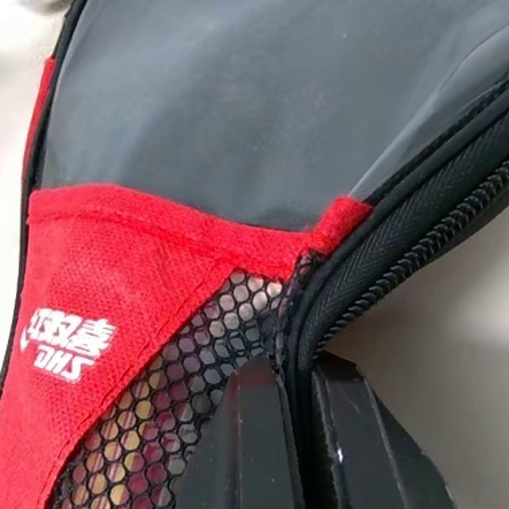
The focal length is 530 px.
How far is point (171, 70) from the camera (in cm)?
14.1
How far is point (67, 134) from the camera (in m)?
0.161
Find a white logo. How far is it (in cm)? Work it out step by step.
Location: (70, 341)
Edge pixels: (50, 372), (75, 316)
Size in pixels = √((75 − 50)² + (372 − 316)²) = 61 px
Actual size ≈ 1.4 cm
Depth = focal length × actual size ÷ size in pixels = 530 × 1.4 ÷ 61 = 12.2 cm
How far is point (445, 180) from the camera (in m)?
0.081
